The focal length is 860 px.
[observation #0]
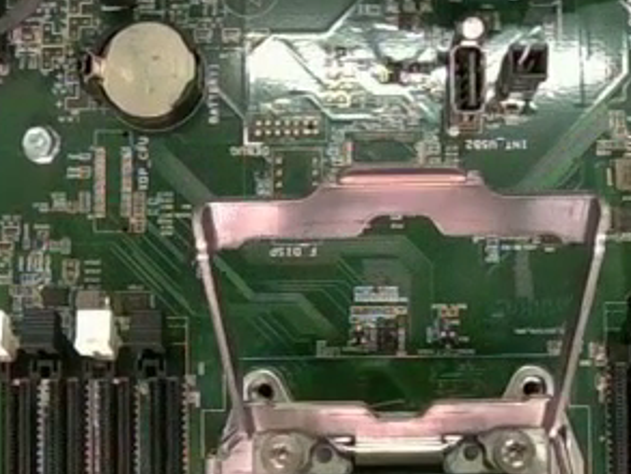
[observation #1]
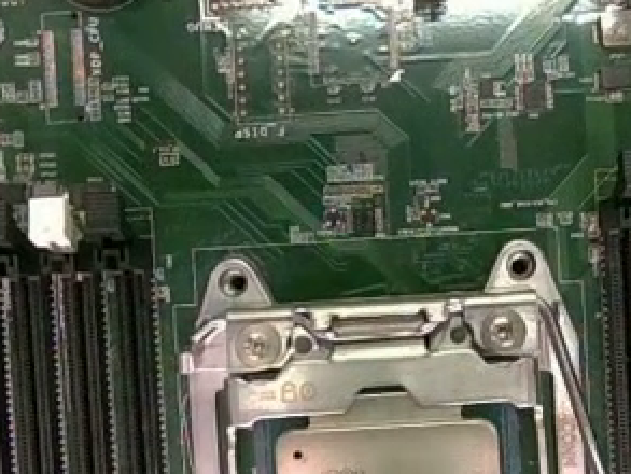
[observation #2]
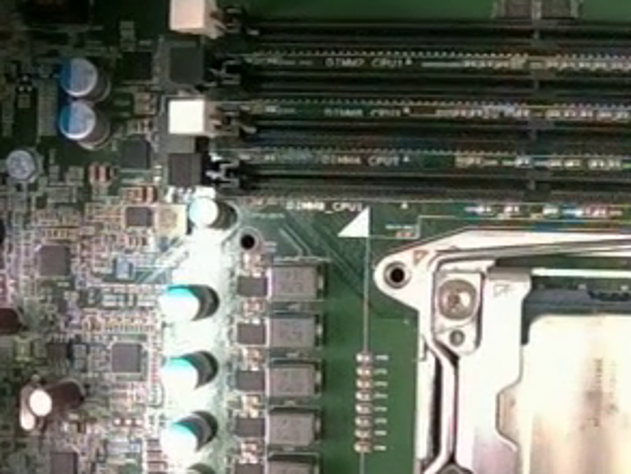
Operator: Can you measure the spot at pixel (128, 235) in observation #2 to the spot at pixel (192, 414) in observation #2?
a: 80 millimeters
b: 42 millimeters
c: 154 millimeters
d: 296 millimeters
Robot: b
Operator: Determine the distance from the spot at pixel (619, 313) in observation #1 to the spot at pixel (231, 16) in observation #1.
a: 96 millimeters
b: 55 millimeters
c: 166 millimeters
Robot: a
